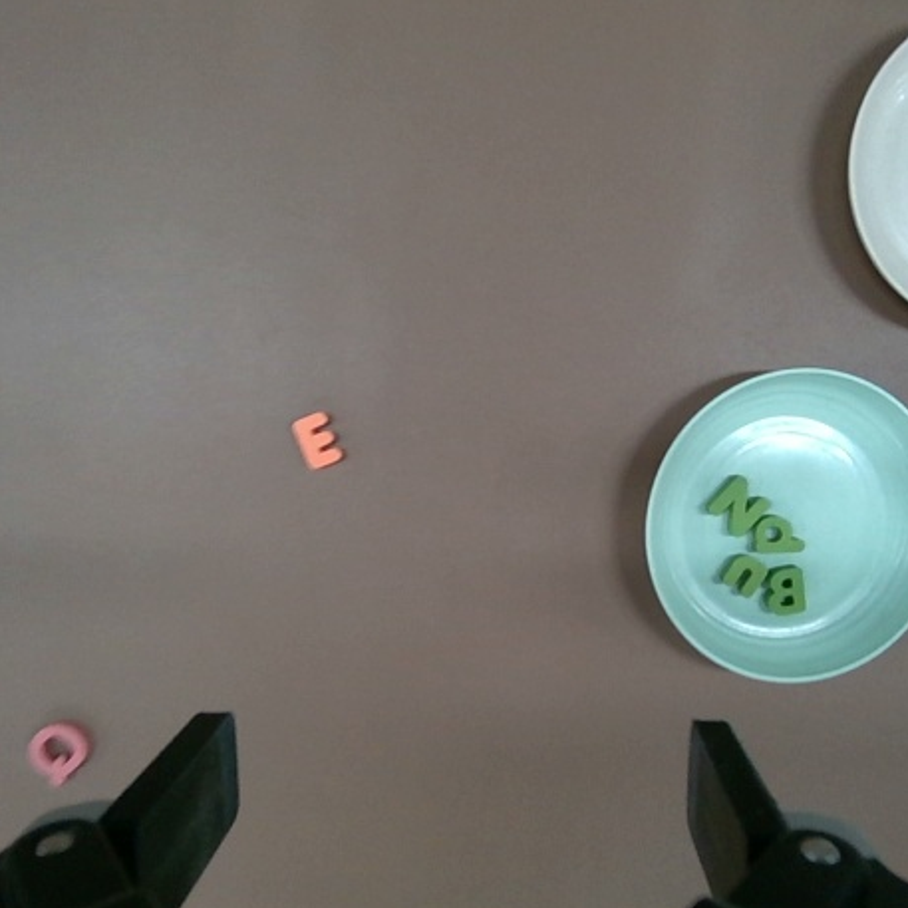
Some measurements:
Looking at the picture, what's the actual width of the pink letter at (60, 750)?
0.039 m.

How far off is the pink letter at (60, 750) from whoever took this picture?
0.475 m.

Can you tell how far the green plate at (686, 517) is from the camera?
0.492 m.

